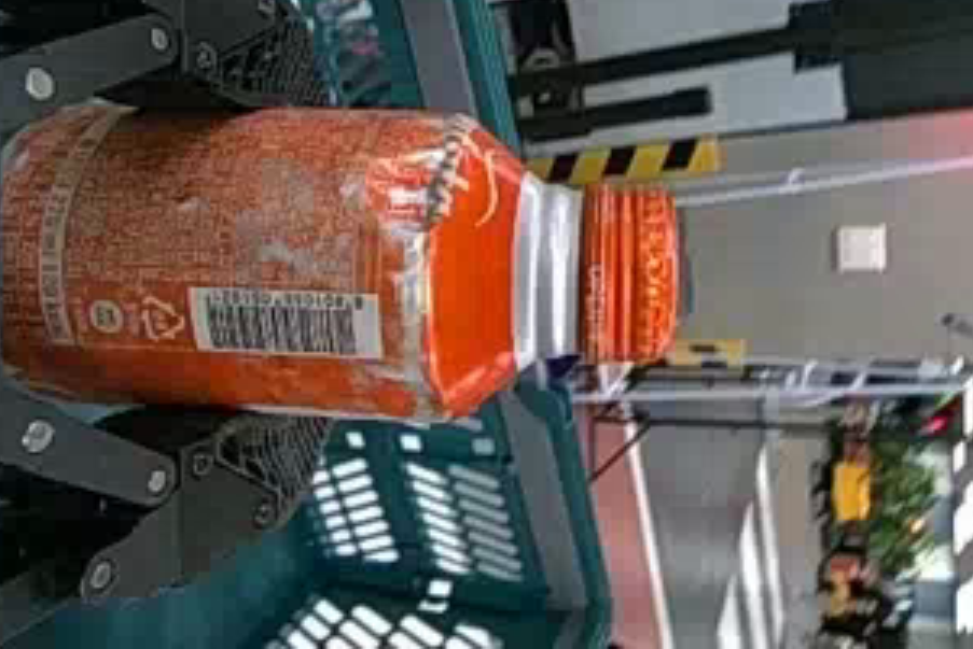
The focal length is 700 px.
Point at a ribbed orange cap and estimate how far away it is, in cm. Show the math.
Pixel: (631, 272)
Endpoints: (630, 185), (630, 363)
Size in the image = 363 - 185 = 178 px
Physical size ~ 3.8 cm
Distance from the camera = focal length * physical size / size in the image = 700 * 3.8 / 178 = 14.9 cm
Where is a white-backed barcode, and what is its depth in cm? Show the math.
Pixel: (286, 324)
Endpoints: (282, 355), (286, 290)
Size in the image = sqrt((286 - 282)**2 + (355 - 290)**2) = 65 px
Physical size ~ 1.2 cm
Distance from the camera = focal length * physical size / size in the image = 700 * 1.2 / 65 = 12.9 cm
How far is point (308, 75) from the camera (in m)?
0.159
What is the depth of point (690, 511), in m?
4.325
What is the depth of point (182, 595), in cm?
43.7
